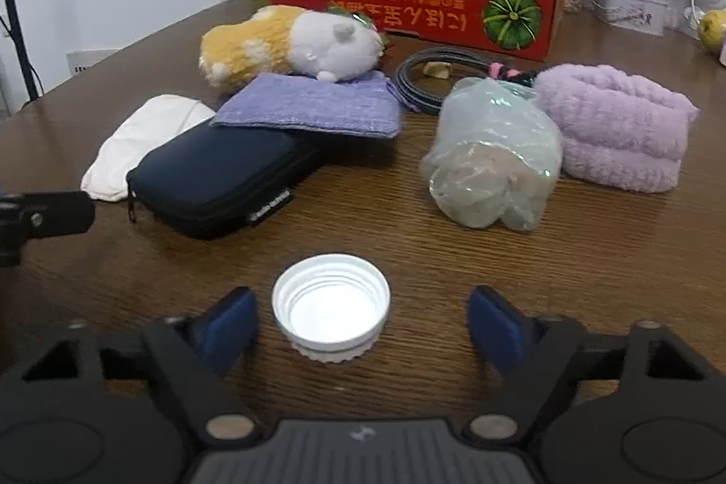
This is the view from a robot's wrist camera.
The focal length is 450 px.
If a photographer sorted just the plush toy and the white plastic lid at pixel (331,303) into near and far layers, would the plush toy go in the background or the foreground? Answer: The background.
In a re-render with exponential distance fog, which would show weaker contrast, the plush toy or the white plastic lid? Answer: The plush toy.
